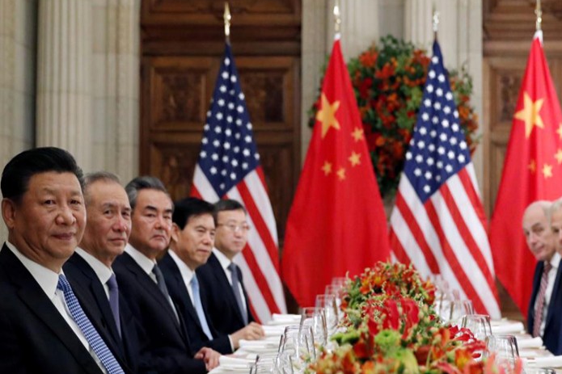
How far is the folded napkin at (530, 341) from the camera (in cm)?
542.6
